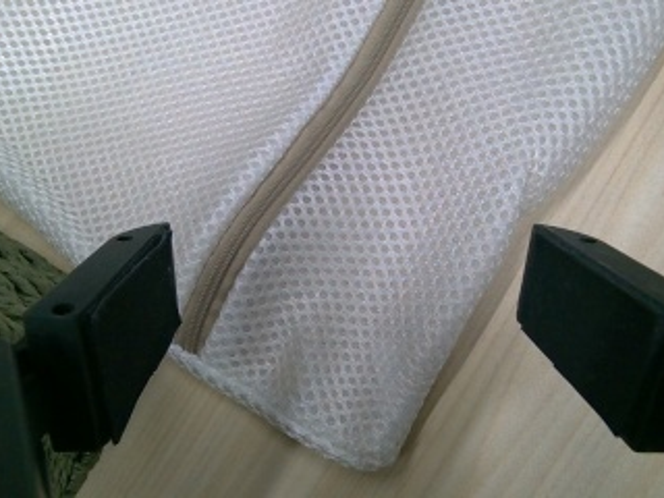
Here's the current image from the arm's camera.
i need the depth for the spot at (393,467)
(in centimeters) 13.9 centimeters
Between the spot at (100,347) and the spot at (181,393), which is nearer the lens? The spot at (100,347)
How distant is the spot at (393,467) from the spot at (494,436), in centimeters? 3.2 centimeters
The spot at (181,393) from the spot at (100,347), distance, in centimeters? 8.9 centimeters
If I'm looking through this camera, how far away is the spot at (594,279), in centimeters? 8.3 centimeters
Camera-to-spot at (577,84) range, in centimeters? 14.9 centimeters
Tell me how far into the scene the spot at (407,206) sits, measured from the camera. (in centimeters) 14.9 centimeters
